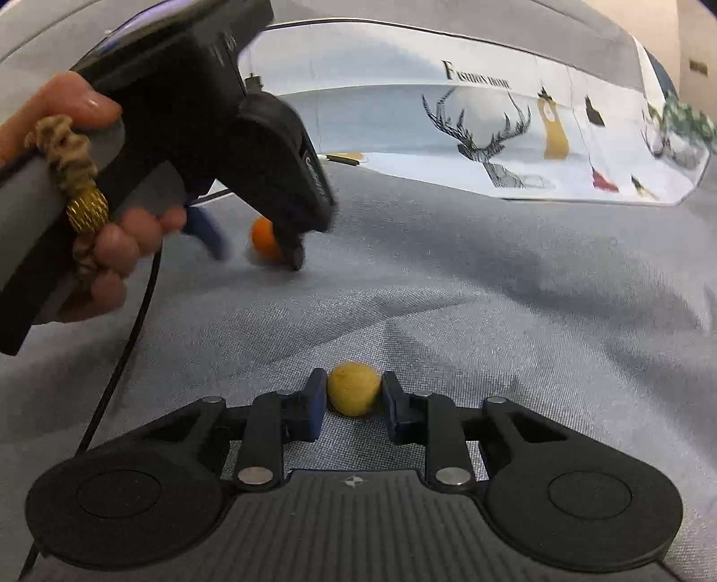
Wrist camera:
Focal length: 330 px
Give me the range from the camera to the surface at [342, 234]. Approx. 25.9 centimeters
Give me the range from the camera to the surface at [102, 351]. Approx. 16.7 centimeters
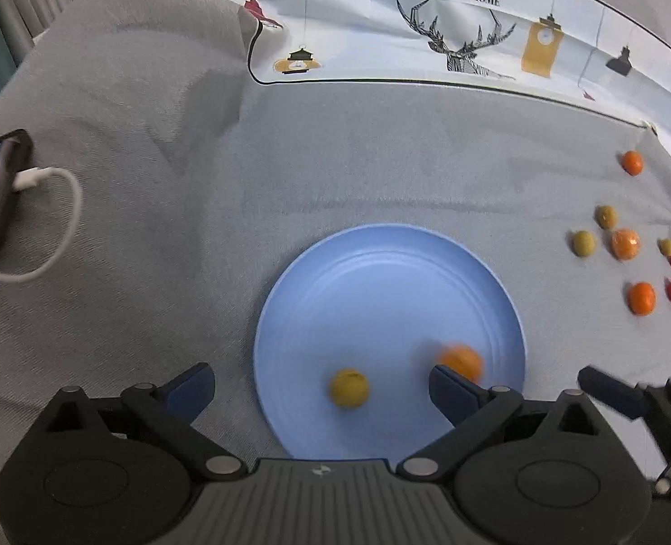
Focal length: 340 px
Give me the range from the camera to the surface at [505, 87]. Approx. 36.8 centimeters
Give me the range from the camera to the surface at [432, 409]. Approx. 22.1 centimeters
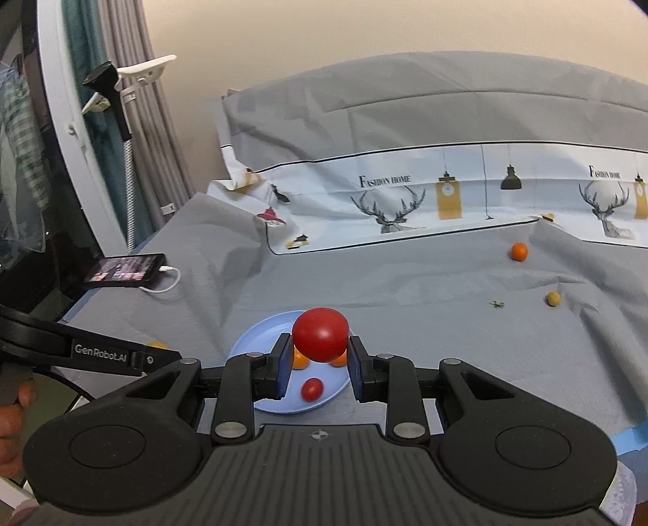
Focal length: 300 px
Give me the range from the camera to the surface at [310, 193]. Approx. 77.4 centimeters
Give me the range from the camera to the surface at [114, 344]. Approx. 13.7 centimeters
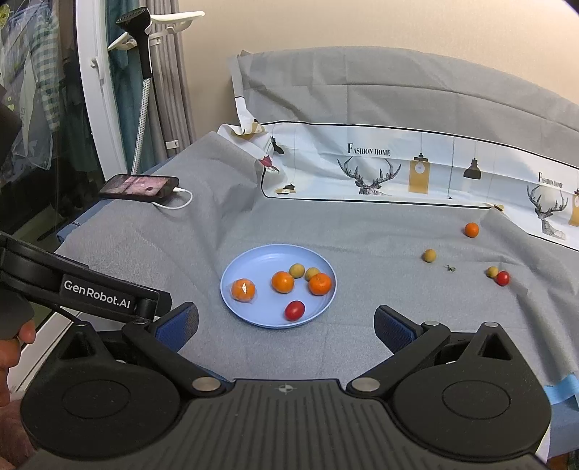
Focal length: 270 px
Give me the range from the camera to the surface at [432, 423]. Approx. 4.0 centimeters
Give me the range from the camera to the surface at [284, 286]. Approx. 45.3 centimeters
